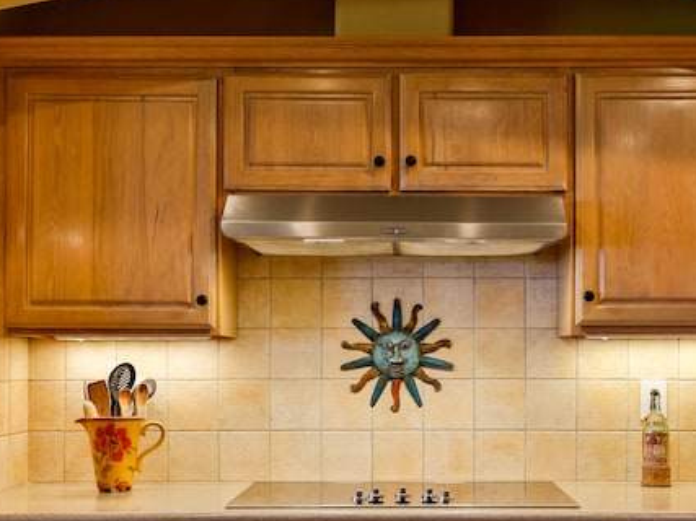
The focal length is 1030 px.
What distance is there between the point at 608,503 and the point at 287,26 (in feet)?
5.86

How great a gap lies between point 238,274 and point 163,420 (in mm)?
515

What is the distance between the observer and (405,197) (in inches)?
114

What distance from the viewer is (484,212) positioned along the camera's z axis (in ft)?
9.23

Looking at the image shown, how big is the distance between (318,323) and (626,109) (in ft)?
3.73

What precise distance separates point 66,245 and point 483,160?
1207 millimetres

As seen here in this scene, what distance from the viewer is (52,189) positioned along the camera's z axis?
298 centimetres

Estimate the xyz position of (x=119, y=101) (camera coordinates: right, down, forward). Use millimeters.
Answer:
(-649, -452, 2987)

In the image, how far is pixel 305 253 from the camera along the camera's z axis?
3.04m

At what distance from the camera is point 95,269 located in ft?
9.70

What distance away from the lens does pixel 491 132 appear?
2924 millimetres

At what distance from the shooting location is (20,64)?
118 inches

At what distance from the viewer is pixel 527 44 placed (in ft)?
9.53

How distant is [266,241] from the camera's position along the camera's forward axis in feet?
9.29

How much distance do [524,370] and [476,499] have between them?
0.53 meters

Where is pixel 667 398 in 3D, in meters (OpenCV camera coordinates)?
(1.00, 0.43, 3.19)

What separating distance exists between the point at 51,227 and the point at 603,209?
5.13 ft

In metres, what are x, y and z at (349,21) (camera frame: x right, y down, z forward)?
(0.01, -0.70, 3.05)
